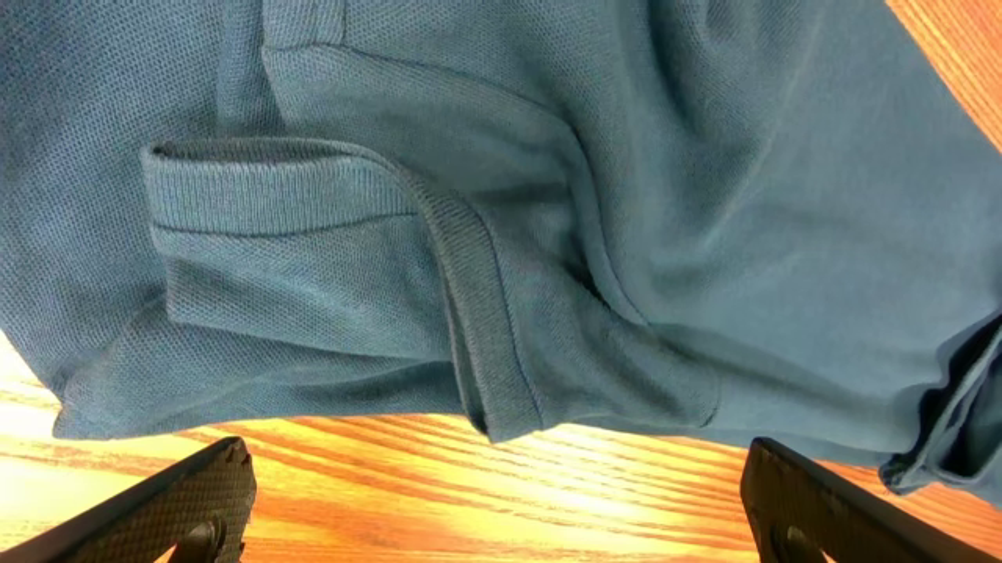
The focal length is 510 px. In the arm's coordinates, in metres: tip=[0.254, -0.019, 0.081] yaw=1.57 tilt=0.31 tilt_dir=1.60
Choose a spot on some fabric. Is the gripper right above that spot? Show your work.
Fabric: pixel (537, 213)
Where the gripper would land: (423, 281)
Offset right in the picture ≈ 0.043 m
Offset up in the picture ≈ 0.017 m
Picture right, in the arm's axes = (cos(yaw), sin(yaw)) = (cos(1.57), sin(1.57)) = (0.001, 1.000)
Picture up, in the arm's axes = (-sin(yaw), cos(yaw)) = (-1.000, 0.001)
Move = offset right × picture right + offset up × picture up = 0.043 × (0.001, 1.000) + 0.017 × (-1.000, 0.001) = (-0.017, 0.043) m
New position = tip + move = (0.254, -0.019) + (-0.017, 0.043) = (0.237, 0.024) m
Distance to move = √((-0.017)² + 0.043²) = 0.046 m
Lined up (within 0.02 m)? 0.046 ≥ 0.02, so no
